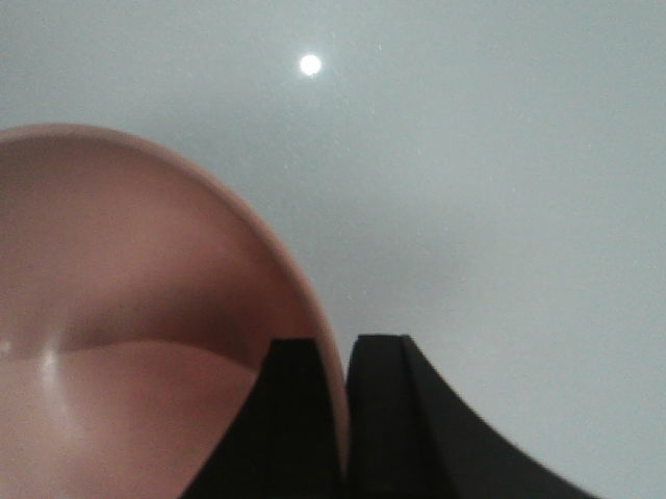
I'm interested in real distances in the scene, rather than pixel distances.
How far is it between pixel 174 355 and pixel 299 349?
7.2 cm

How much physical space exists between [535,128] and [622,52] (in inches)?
2.66

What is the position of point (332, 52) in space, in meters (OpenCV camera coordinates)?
(-0.003, -0.103, 0.283)

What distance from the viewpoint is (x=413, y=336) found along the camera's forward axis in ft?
0.822

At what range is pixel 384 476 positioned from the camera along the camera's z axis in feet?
0.267

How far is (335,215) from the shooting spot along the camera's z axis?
26.0cm

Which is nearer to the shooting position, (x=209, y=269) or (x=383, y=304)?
(x=209, y=269)

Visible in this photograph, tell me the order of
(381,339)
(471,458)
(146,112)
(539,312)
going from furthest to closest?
(146,112), (539,312), (381,339), (471,458)

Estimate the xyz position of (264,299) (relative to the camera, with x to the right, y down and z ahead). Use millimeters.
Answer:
(-23, 19, 162)

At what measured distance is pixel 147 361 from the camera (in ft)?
0.546

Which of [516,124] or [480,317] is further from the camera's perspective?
[516,124]

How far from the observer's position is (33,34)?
0.964 feet

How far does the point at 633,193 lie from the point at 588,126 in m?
0.042

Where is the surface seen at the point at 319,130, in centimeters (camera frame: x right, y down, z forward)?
(-0.9, -5.8, 27.1)

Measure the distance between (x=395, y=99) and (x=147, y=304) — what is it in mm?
176

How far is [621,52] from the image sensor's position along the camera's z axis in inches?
11.10

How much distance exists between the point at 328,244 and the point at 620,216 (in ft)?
0.491

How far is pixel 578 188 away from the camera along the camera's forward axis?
0.871 feet

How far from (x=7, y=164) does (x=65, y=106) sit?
168mm

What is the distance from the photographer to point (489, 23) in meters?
0.289

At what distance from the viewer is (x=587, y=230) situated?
261 mm

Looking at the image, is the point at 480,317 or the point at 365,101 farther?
the point at 365,101

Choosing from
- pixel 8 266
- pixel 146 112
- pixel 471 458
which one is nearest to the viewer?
pixel 471 458
